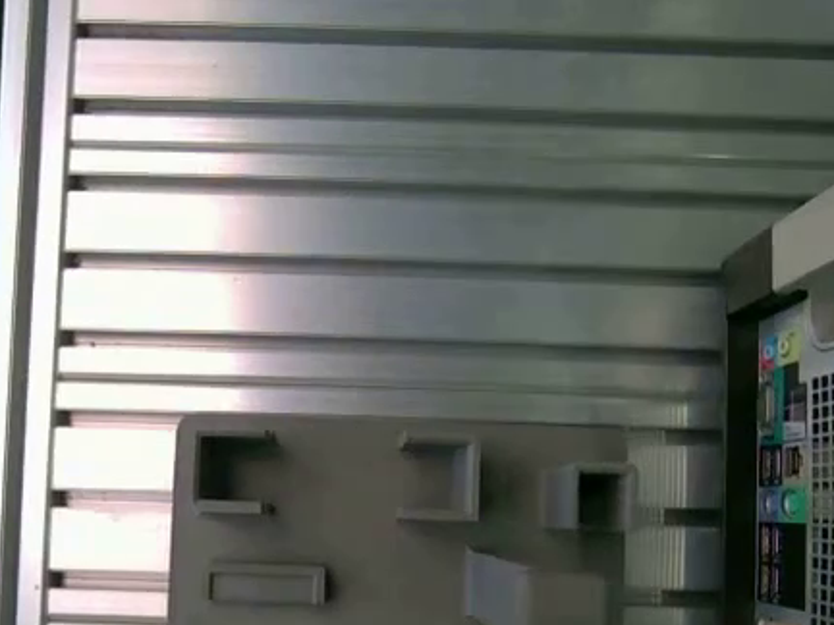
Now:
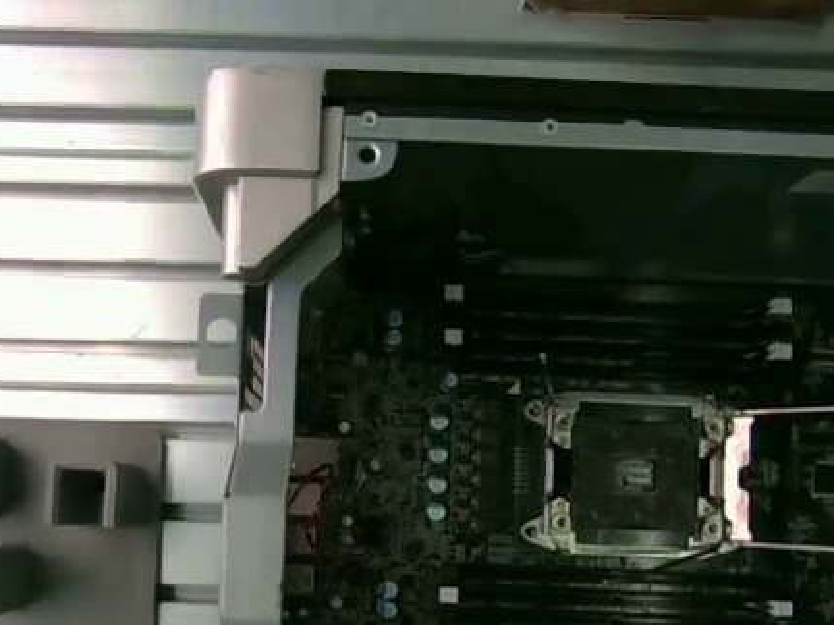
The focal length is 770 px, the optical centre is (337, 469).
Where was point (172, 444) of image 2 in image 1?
[635, 451]
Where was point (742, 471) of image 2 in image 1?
out of view
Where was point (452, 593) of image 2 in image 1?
out of view
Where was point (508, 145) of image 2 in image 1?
out of view
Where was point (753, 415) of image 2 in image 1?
out of view
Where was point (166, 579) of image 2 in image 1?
[633, 583]
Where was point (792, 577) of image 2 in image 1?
out of view
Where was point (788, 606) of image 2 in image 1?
out of view
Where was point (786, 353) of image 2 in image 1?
out of view
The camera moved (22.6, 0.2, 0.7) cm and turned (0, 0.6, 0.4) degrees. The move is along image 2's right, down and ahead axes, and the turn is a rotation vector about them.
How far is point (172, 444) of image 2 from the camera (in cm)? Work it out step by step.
In image 1: (635, 451)
Lens distortion: small
With the camera's turn undone = (635, 451) rotated by (0, -0.6, -0.4) degrees = (626, 449)
Shift in x = 626 − 172 = 454 px
Pixels from centre = 626 − 337 = 289 px
Depth = (focal length × move right − pixels from centre × move ahead) / shift = (770 × 22.6 − 289 × 0.7) / 454 = (17402 − 202.3) / 454 = 17199.7 / 454 = 37.9 cm
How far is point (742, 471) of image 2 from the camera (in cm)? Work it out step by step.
In image 1: out of view, so can't triangulate
Estimated depth ≈ 34.7 cm
